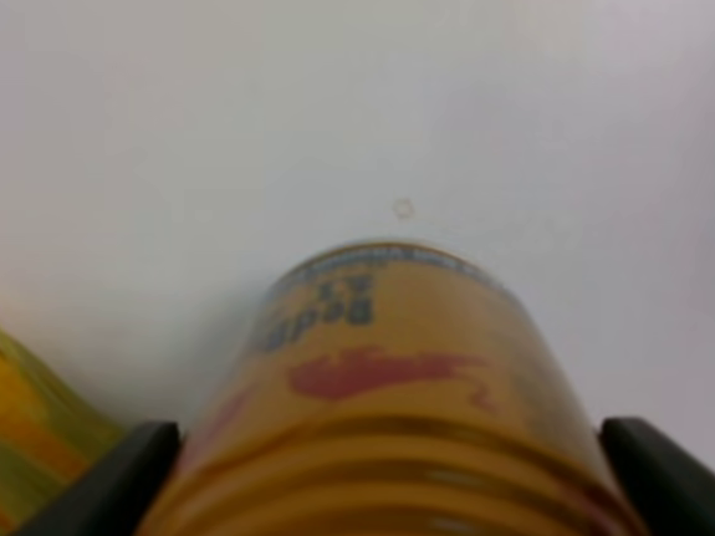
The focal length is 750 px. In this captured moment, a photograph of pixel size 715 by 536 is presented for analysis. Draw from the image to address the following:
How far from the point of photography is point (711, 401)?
0.194 m

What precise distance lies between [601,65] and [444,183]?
0.047 meters

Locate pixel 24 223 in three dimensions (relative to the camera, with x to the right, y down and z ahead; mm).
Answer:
(-85, -11, 193)

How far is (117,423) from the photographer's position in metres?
0.192

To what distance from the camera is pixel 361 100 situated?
0.189 m

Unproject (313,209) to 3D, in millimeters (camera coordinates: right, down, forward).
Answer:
(-11, -15, 190)

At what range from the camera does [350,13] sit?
18.8 cm

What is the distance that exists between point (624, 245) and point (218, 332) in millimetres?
104

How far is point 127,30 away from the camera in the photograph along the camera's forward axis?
190 mm

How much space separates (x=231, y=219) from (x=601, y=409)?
10.5 cm

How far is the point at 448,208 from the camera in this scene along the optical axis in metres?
0.190

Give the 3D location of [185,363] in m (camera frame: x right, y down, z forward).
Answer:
(-0.044, 0.025, 0.195)

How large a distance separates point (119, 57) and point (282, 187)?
52 millimetres

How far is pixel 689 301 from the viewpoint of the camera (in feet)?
0.629

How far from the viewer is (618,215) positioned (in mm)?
190

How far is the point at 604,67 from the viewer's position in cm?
18.7

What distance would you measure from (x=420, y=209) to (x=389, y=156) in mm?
16

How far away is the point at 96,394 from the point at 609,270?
0.134 m
